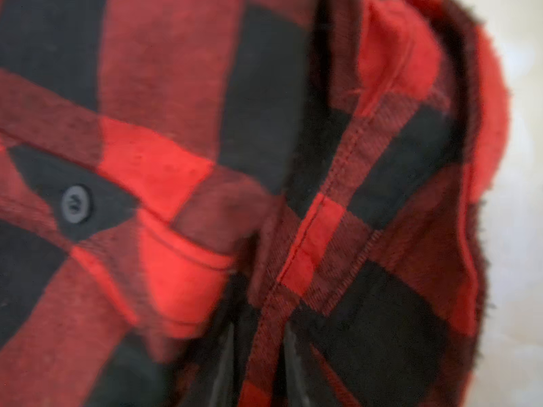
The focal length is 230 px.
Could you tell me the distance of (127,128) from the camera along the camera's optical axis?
66 millimetres

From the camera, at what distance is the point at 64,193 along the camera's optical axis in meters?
0.070

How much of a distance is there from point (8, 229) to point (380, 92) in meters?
0.128

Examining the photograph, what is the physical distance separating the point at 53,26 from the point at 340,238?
0.113 m

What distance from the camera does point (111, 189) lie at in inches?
2.65

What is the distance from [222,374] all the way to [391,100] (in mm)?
89

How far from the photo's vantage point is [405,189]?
0.075 metres

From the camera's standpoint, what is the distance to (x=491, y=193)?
0.267 feet

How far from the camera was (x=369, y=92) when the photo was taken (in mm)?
70

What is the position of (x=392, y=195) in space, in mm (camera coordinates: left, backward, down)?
(-38, -75, -2)

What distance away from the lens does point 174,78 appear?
63 mm

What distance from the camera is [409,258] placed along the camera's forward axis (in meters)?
0.076

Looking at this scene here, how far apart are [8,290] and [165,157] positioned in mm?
71

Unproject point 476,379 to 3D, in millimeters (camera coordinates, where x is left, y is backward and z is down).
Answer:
(-68, -80, 55)

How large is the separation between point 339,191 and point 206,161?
4.1 cm

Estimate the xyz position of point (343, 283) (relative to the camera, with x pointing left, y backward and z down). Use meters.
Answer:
(-0.024, -0.077, 0.025)

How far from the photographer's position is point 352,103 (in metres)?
0.071

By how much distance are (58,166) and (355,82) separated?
0.321 feet
